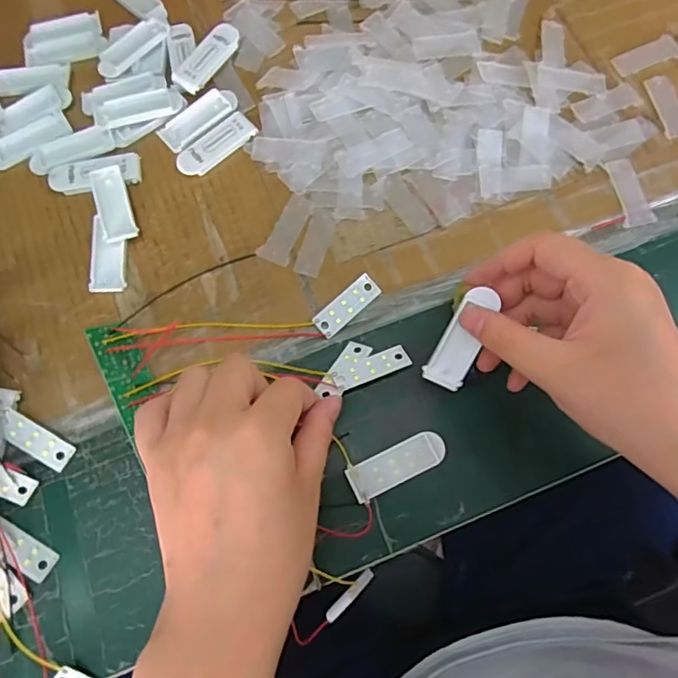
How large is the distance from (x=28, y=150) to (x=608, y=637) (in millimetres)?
496

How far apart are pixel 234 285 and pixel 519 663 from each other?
0.961 ft

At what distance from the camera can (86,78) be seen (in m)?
0.374

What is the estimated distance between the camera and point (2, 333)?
1.053ft

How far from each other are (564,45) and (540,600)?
1.399 ft

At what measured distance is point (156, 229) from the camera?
0.344 m

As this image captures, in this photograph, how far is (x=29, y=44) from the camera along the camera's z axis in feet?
1.267

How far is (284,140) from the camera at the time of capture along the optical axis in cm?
35.1

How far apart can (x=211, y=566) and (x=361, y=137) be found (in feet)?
0.880

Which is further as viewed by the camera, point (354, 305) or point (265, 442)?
point (354, 305)

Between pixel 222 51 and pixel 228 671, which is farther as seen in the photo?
pixel 222 51

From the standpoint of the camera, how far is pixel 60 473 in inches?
11.99

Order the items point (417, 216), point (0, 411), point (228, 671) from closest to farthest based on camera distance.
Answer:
1. point (228, 671)
2. point (0, 411)
3. point (417, 216)

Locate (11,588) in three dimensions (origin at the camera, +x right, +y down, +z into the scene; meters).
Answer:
(-0.174, 0.133, 0.282)

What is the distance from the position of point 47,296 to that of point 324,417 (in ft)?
0.632

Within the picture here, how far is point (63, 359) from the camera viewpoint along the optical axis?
320mm

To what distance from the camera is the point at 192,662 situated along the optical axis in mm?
200

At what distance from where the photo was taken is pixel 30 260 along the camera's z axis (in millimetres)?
336

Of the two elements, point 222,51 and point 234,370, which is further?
point 222,51

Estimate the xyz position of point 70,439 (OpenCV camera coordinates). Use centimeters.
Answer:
(-15.7, 5.8, 30.9)

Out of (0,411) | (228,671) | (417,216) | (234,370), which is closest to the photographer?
(228,671)

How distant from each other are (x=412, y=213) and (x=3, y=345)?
0.878 feet

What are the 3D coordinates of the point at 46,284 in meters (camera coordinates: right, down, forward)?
(-0.183, -0.034, 0.332)
